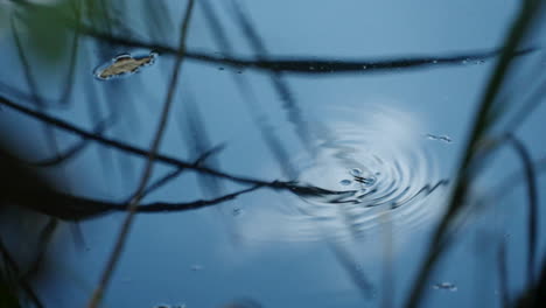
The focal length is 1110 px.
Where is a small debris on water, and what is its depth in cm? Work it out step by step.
Pixel: (124, 65)
Edge pixels: (95, 75), (156, 56)
Apparent size = √((156 − 95)² + (75 − 56)²) = 64 px
True size ≈ 3.7 cm
Distance from the camera = focal length × true size ÷ apparent size = 1110 × 3.7 ÷ 64 = 64.2 cm
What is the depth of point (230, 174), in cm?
56.0
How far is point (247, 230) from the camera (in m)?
0.528
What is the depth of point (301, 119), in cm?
58.9
